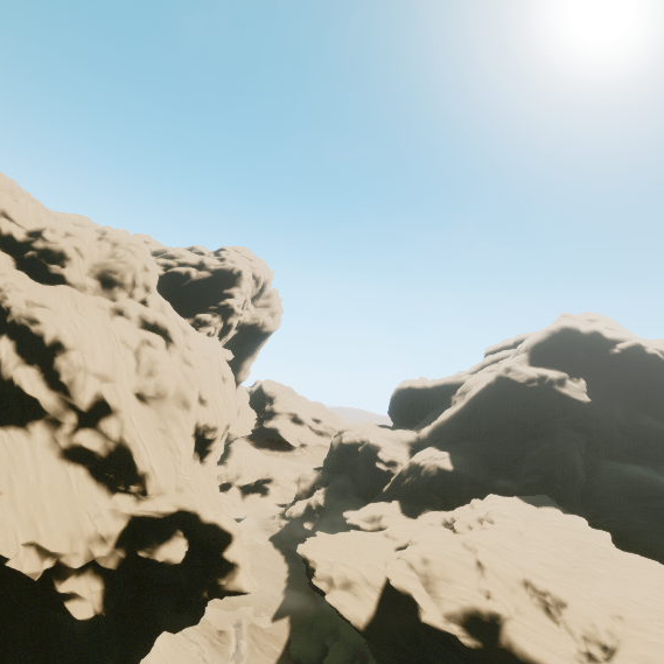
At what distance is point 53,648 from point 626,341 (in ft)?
280

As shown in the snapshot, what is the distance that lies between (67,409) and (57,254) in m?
18.3

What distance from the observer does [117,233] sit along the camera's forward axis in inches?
1707

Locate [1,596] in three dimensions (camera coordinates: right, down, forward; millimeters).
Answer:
(-18126, 14474, 21019)

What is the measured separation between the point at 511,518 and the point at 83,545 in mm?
38885

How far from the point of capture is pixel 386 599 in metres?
32.8

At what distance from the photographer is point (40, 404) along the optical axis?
2575cm

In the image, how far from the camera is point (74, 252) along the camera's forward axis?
37189mm

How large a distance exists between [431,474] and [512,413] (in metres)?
16.8

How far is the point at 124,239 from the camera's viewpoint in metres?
42.9

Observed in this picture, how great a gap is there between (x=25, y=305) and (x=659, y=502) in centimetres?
7259

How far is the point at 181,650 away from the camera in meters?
42.3

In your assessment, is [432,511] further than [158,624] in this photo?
Yes

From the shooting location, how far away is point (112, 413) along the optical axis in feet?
92.6

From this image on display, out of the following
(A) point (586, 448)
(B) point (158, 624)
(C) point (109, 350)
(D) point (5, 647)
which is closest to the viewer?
(D) point (5, 647)

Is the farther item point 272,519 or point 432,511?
point 272,519

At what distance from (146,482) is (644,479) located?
60831 millimetres

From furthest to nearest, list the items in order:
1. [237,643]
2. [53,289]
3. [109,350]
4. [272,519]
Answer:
[272,519]
[237,643]
[53,289]
[109,350]

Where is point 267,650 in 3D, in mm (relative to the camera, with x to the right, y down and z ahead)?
(-7459, 36658, 44701)

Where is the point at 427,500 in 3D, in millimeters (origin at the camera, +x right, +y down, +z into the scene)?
(13774, 24184, 55194)

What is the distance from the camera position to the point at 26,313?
29073 millimetres

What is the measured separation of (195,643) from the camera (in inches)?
1713

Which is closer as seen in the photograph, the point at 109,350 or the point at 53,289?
the point at 109,350
